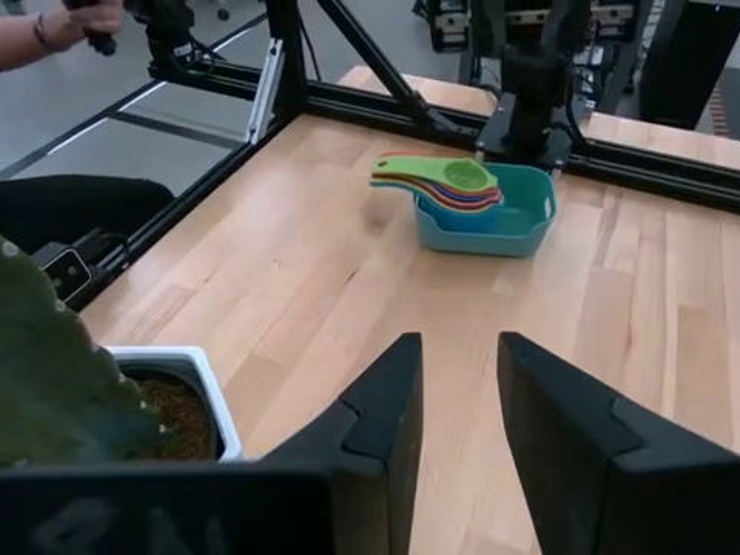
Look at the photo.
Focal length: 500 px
Input: Compared to the surface at [373, 412], how much farther from the lens is the surface at [196, 281]?
A: 0.473m
B: 0.244m
Output: A
Input: What's the depth of the surface at [224, 248] in this frame?
A: 0.576m
B: 0.273m
C: 1.219m
Output: A
Input: The surface at [401, 289] — depth?
A: 0.522m
B: 1.453m
C: 0.735m
D: 1.033m
Output: A
Input: How far does the surface at [3, 245] lie from the point of view of this shot?
A: 0.106m
B: 0.154m
Output: B
Input: Let me know the depth of the surface at [191, 410].
A: 0.297m
B: 0.534m
Output: A
